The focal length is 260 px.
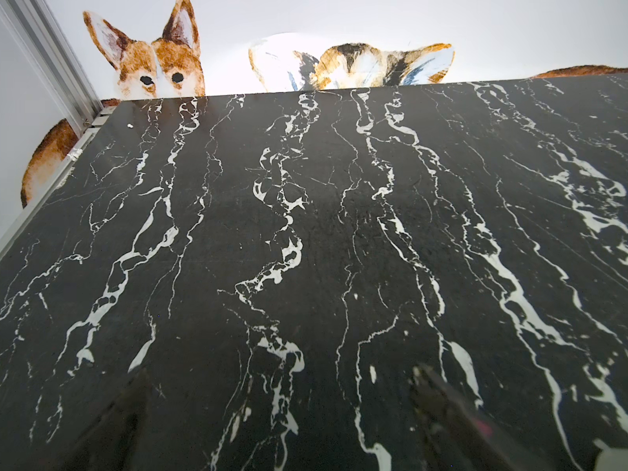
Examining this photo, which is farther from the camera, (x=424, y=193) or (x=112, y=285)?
(x=424, y=193)

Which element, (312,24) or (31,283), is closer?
(31,283)

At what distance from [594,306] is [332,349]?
0.170 m

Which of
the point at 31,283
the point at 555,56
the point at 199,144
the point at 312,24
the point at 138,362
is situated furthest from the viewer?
the point at 555,56

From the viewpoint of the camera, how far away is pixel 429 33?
37.6 cm

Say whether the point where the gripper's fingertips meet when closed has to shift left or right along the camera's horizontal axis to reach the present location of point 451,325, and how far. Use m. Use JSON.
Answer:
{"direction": "right", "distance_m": 0.097}

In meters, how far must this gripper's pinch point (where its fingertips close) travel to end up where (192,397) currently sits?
0.083

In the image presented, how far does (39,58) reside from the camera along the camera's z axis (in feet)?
0.934

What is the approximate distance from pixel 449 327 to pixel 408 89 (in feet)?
1.016

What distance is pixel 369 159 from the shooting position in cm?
27.7

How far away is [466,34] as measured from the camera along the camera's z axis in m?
0.383

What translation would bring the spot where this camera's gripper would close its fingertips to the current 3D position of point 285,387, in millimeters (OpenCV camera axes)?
(-5, 32, 55)

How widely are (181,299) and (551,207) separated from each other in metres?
0.303

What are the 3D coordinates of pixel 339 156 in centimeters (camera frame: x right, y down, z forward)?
(2.5, -7.8, 28.0)

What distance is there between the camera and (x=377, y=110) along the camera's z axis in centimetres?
33.8

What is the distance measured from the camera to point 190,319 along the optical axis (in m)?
0.169

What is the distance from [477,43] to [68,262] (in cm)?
53.9

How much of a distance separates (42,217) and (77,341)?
13.7 cm

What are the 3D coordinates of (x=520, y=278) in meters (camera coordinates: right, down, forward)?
(0.141, 0.027, 0.202)

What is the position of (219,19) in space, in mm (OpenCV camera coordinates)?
(-127, -269, 332)

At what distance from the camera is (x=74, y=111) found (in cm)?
33.4

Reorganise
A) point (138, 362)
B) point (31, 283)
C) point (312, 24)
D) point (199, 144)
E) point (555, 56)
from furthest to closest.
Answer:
point (555, 56), point (312, 24), point (199, 144), point (31, 283), point (138, 362)

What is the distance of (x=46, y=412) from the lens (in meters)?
0.132

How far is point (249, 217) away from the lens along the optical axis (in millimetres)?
224

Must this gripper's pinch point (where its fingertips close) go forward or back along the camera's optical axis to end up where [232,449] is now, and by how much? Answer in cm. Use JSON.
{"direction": "forward", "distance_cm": 3.6}

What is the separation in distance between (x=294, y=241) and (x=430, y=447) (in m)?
0.144

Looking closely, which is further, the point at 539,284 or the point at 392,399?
the point at 539,284
